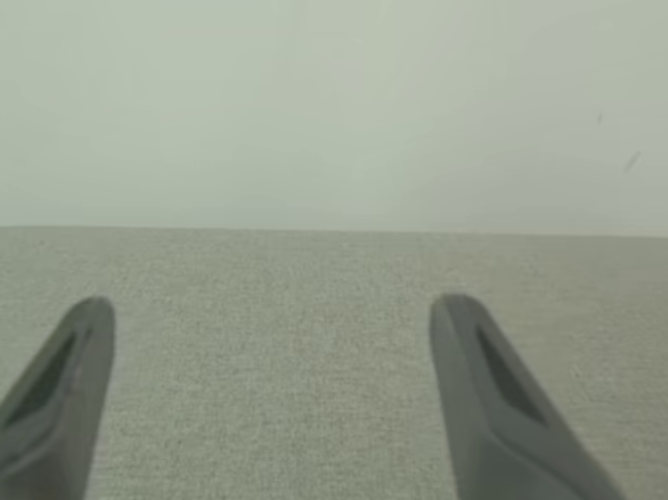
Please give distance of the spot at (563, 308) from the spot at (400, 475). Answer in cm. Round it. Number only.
15

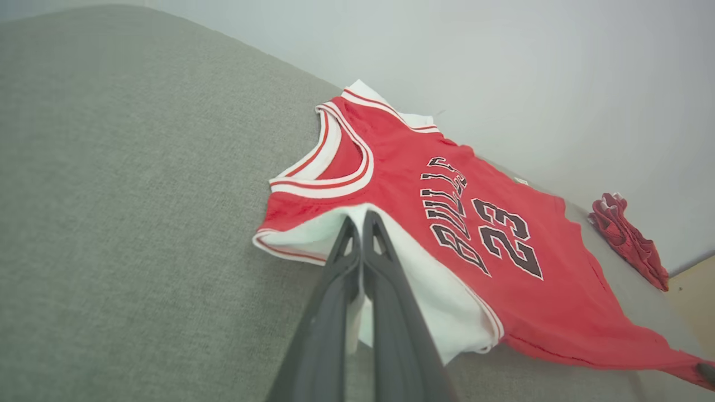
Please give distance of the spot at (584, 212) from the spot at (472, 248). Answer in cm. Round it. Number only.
48

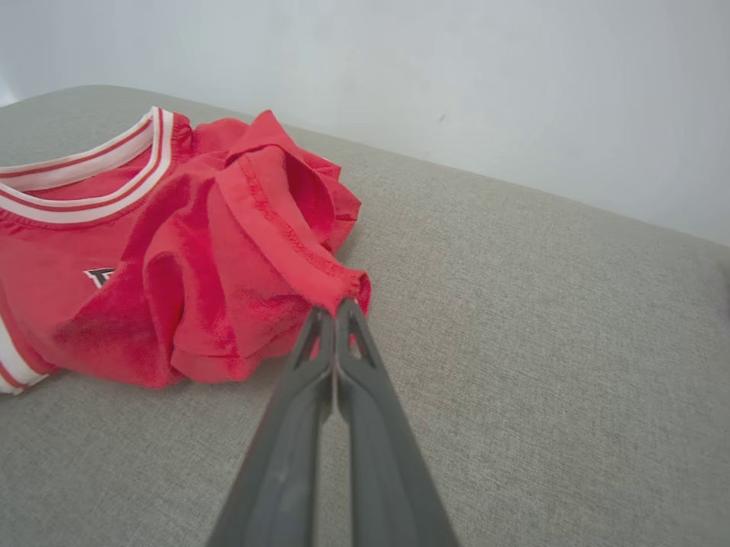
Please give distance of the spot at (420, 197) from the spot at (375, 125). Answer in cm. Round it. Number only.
30

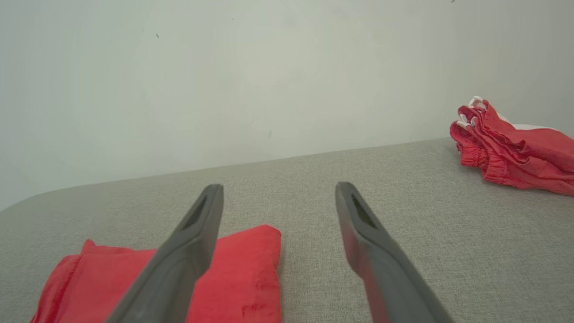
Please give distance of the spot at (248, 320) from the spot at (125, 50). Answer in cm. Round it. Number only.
63

